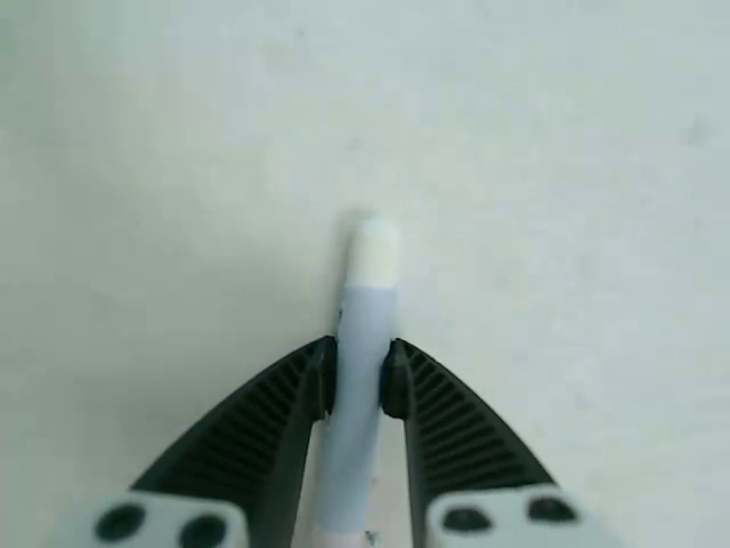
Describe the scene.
Two black ridged gripper fingers hold a slim, pale blue stick-like object with a whitish tip. Behind it is a plain, pale surface, and the image is somewhat blurry.
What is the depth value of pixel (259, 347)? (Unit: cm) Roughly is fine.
13 cm.
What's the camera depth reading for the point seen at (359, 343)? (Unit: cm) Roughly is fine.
13 cm.
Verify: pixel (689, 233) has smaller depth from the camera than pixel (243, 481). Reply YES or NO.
NO.
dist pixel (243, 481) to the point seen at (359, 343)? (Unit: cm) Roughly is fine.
5 cm.
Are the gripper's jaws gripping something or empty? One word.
Gripping
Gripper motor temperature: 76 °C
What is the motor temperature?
76 °C
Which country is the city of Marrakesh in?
Marrakesh is in Morocco.
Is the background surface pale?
Yes, it's pale.
